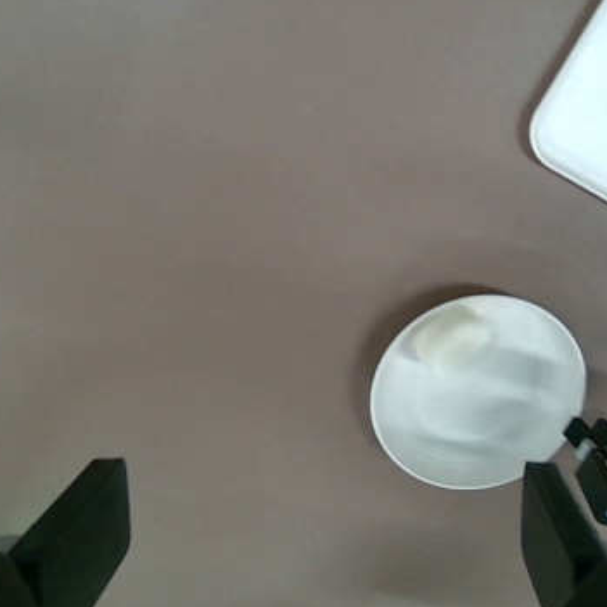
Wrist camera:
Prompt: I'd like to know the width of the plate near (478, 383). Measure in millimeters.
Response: 201 mm

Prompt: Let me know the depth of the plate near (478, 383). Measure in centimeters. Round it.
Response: 63 cm

